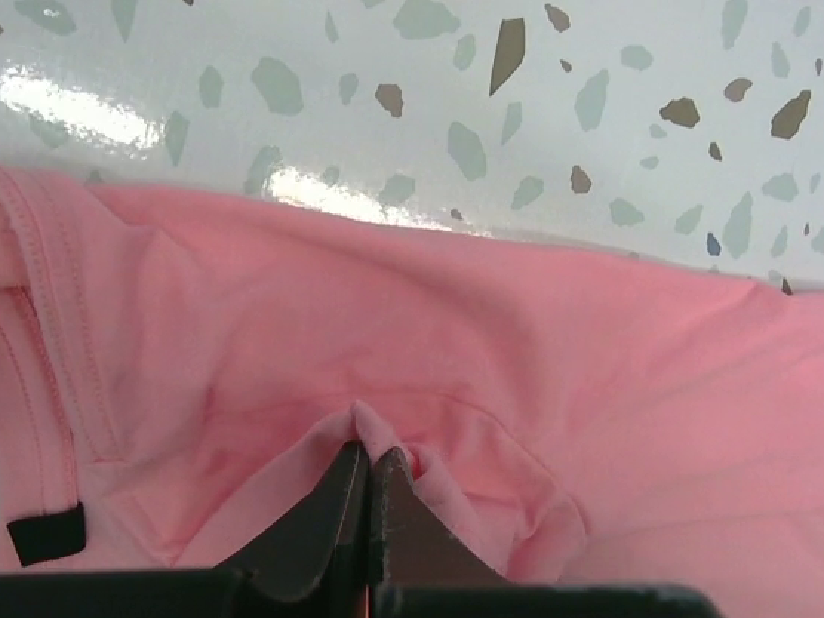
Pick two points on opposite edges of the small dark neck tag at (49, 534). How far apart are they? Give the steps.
Actual size: about 1.5 cm
Edges: (44, 514), (56, 559)
Size in the image = sqrt((56 - 44)^2 + (559 - 514)^2) = 47 px
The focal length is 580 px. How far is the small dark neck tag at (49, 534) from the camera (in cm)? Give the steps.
Distance from the camera = focal length * actual size / size in the image = 580 * 1.5 / 47 = 18.5 cm
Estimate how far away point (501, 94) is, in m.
0.200
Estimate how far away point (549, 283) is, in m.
0.214
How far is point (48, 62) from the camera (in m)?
0.157
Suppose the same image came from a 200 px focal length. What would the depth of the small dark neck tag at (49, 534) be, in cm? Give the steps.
Distance from the camera = focal length * actual size / size in the image = 200 * 1.5 / 47 = 6.4 cm
